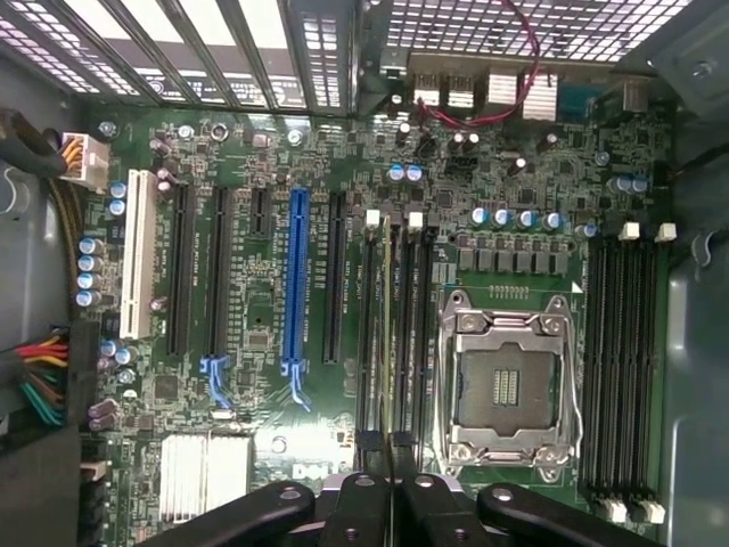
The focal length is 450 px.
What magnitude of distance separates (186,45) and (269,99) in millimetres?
54

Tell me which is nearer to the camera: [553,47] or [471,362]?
[553,47]

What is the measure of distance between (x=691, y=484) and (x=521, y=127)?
0.674 ft

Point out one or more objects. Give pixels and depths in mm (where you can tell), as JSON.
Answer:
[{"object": "ram", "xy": [387, 342]}, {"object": "socket", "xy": [507, 382], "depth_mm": 243}]

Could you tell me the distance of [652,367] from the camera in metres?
0.245

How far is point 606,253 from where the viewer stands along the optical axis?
246 millimetres

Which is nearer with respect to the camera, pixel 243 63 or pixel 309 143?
pixel 243 63

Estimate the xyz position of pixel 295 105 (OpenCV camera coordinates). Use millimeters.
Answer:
(-35, -90, 233)

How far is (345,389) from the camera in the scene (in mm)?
241

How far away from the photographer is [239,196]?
0.241m

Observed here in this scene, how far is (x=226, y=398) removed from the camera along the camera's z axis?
0.784 ft

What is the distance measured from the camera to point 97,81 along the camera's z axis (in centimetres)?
21.3

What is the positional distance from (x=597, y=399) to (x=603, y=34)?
18.2cm

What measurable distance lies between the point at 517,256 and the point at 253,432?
0.171 metres

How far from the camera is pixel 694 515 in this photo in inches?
8.92

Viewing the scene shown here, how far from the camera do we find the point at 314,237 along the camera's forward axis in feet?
0.794

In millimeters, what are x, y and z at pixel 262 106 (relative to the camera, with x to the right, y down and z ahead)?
(-53, -91, 236)
